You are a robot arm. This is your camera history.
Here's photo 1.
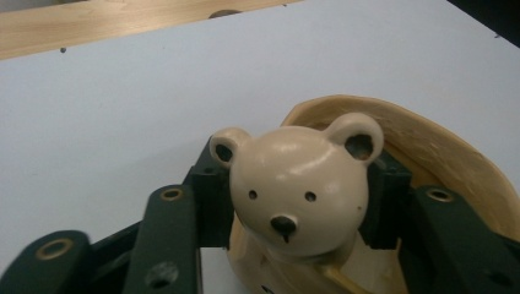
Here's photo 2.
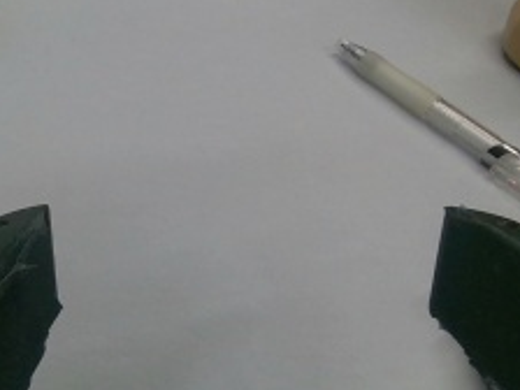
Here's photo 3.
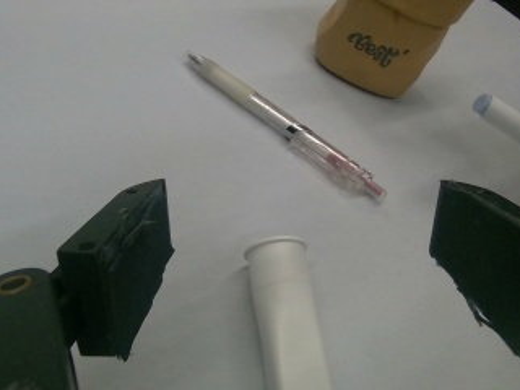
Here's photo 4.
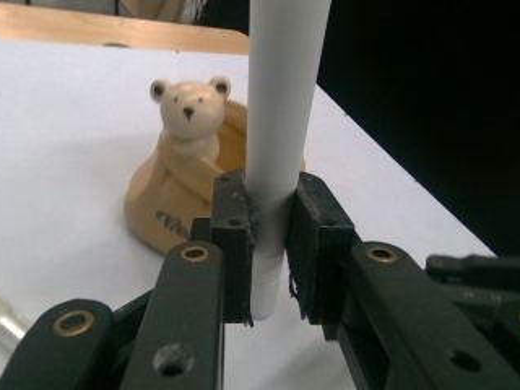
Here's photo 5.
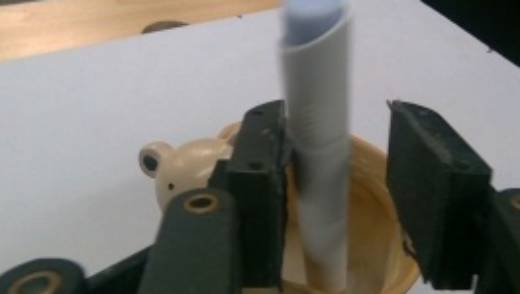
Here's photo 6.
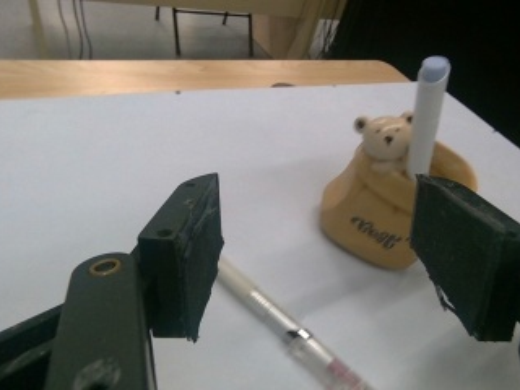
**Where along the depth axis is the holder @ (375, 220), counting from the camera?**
approx. 0.223m

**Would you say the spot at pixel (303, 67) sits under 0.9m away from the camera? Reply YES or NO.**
YES

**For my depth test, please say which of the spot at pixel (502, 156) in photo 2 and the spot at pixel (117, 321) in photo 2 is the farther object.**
the spot at pixel (502, 156) in photo 2

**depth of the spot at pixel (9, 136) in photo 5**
approx. 0.234m

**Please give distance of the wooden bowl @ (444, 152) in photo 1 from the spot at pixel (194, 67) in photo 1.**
approx. 0.176m

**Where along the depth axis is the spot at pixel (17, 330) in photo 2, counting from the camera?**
approx. 0.072m

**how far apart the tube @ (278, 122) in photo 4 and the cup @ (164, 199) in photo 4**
approx. 0.114m

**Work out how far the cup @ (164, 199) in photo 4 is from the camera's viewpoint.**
approx. 0.177m

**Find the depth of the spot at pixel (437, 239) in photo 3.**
approx. 0.096m

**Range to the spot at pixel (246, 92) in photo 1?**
approx. 0.198m

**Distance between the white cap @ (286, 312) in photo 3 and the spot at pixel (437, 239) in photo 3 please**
approx. 0.058m

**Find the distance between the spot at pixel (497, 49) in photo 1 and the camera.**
approx. 0.272m

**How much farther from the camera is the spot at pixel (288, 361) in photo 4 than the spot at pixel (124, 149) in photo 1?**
0.041m

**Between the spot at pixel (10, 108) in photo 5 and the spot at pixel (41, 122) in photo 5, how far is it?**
approx. 0.021m

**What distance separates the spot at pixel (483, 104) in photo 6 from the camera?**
approx. 0.921m

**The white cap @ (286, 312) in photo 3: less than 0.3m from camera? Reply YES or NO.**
YES

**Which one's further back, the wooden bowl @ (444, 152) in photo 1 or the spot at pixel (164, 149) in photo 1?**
the spot at pixel (164, 149) in photo 1

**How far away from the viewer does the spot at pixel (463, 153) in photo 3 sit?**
approx. 0.246m

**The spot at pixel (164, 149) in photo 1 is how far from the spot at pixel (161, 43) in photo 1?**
approx. 0.104m

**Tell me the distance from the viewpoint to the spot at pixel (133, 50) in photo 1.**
approx. 0.208m

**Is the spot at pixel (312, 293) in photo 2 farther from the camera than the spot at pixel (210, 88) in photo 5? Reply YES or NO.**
NO

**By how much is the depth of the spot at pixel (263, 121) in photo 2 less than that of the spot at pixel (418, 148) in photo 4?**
0.651m

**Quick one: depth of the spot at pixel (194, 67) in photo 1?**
approx. 0.206m

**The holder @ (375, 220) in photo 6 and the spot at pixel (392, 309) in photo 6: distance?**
approx. 0.062m

